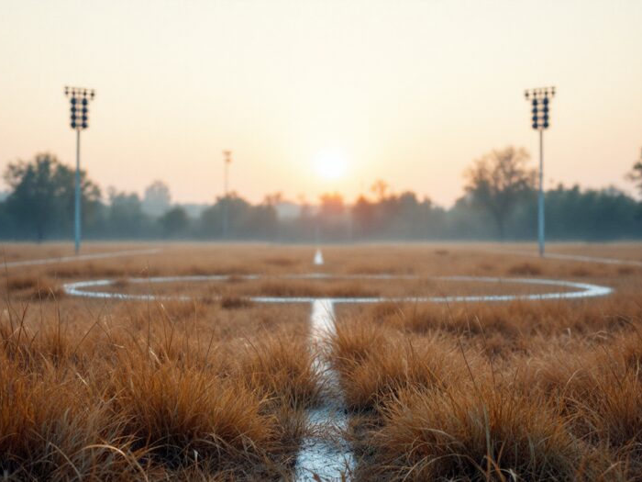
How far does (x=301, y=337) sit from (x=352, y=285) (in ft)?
20.7

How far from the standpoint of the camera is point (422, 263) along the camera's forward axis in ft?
68.3

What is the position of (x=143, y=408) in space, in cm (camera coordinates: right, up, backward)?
(-95, -90, -267)

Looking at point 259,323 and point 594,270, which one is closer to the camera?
point 259,323

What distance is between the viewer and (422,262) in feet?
72.6

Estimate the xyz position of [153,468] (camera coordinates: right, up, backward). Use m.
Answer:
(-0.80, -1.08, -2.37)

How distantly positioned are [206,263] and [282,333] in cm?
1532

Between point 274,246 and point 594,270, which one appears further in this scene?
point 274,246

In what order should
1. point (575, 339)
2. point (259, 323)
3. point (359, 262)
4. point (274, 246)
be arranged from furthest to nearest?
1. point (274, 246)
2. point (359, 262)
3. point (259, 323)
4. point (575, 339)

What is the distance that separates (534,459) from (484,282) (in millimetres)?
11794

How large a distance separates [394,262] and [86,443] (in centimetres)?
1948

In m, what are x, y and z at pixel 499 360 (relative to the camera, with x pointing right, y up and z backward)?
(1.58, -1.06, -4.47)

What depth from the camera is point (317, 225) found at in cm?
7920

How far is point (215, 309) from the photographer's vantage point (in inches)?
305

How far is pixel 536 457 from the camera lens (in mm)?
2369

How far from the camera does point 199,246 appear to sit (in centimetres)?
4778

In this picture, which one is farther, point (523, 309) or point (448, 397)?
point (523, 309)

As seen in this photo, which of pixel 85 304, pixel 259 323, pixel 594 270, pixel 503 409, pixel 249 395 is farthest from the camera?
pixel 594 270

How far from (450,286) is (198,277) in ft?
24.0

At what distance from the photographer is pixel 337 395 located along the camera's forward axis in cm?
391

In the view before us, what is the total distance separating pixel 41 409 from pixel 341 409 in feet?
6.58

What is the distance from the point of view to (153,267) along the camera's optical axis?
17374 mm

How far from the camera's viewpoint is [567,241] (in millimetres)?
68951
